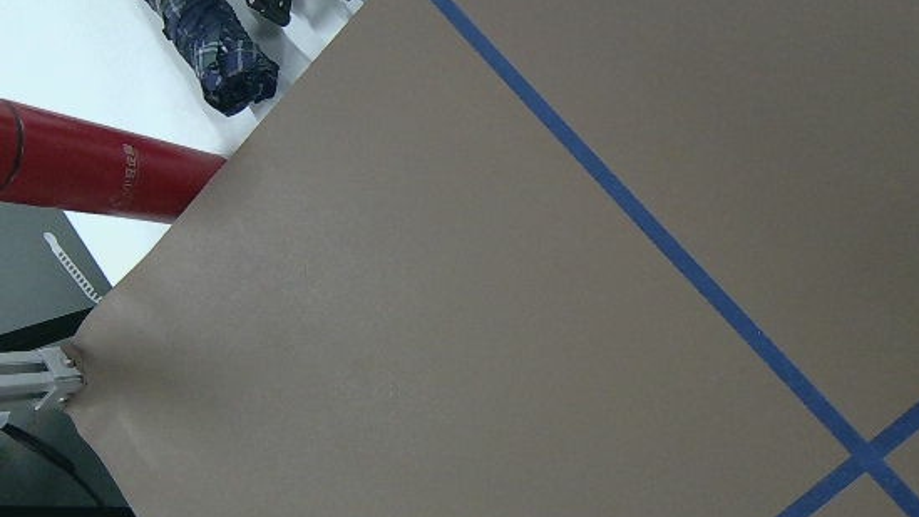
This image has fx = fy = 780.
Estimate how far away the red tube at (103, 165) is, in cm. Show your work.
True span ≈ 5.9 cm
Edges: (91, 212), (113, 129)
Apparent span = √((113 − 91)² + (212 − 129)²) = 86 px
Distance = focal length × true span / apparent span = 780 × 5.9 / 86 = 53.5 cm
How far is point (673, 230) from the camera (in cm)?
43.2
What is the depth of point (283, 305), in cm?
51.3
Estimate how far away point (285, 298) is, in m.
0.512
